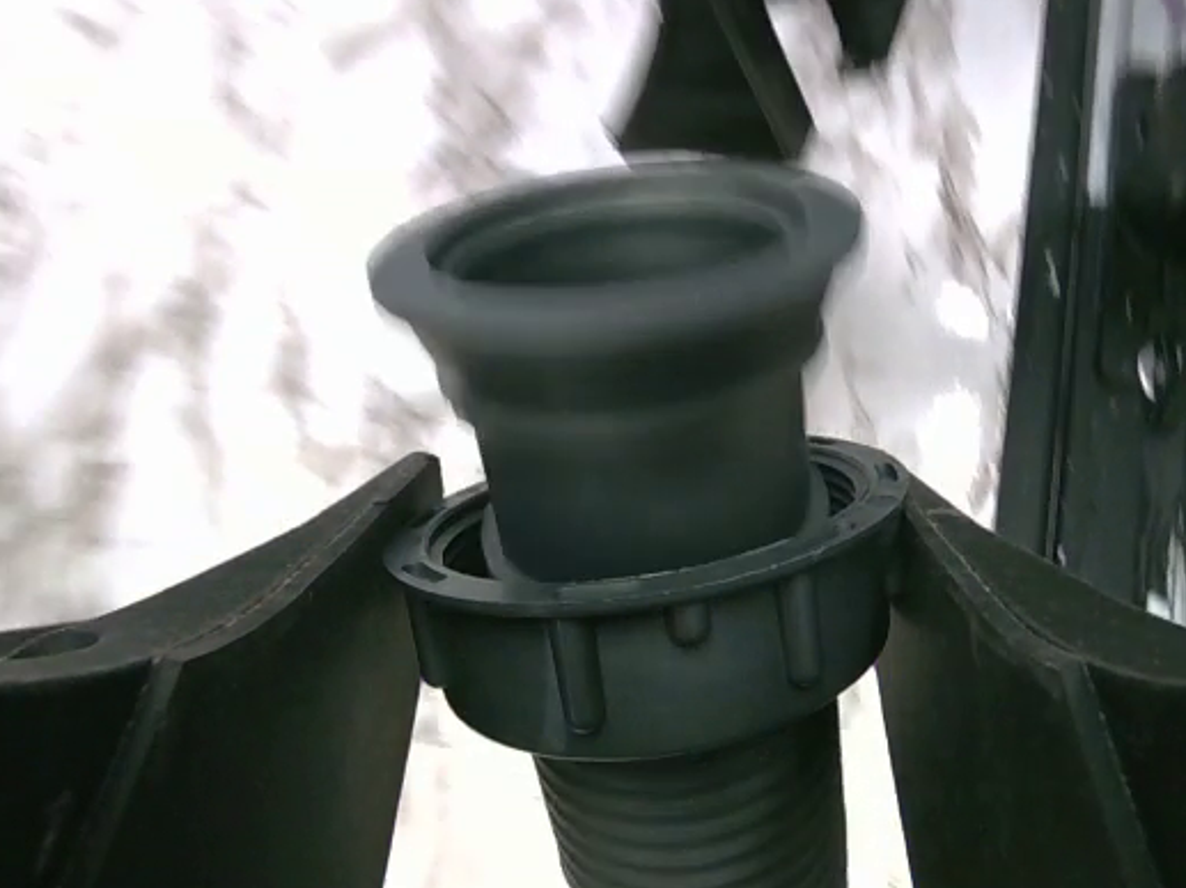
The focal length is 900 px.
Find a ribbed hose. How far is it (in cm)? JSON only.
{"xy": [739, 824], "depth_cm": 11.1}
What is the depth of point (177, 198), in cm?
53.7
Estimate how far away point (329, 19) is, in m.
0.564
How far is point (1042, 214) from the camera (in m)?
0.520
